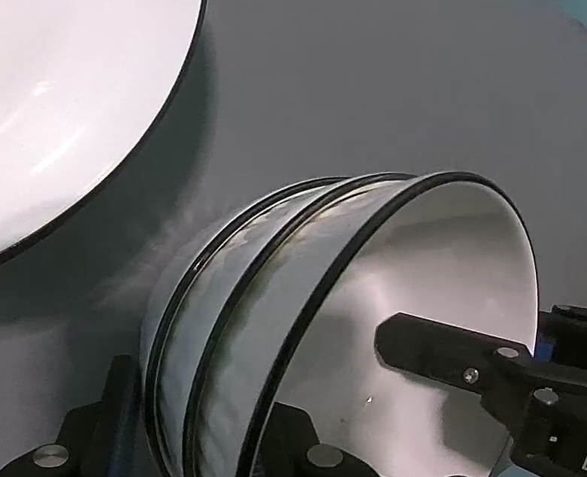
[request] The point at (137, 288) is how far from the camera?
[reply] 5.0 in
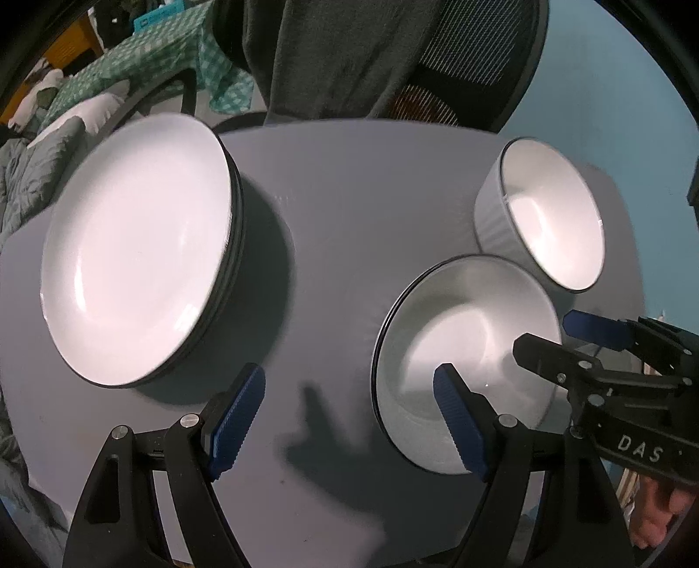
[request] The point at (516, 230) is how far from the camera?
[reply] 4.7 in
